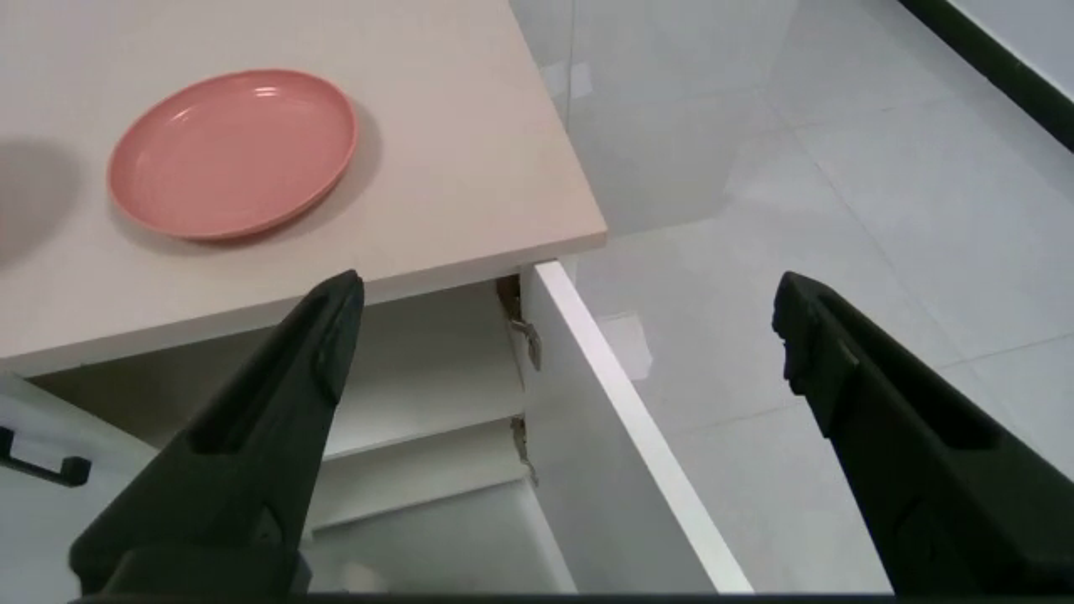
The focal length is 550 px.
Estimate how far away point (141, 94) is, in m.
0.438
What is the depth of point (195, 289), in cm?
33.1
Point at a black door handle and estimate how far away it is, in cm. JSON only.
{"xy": [72, 475], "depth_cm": 46.2}
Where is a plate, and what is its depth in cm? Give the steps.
Position in the image: (232, 156)
Endpoints: (113, 195), (354, 115)
Span in the image = √((354 - 113)² + (195 - 115)²) = 254 px
True span ≈ 16.7 cm
Depth = focal length × true span / span in the image = 550 × 16.7 / 254 = 36.2 cm
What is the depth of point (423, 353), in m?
0.715
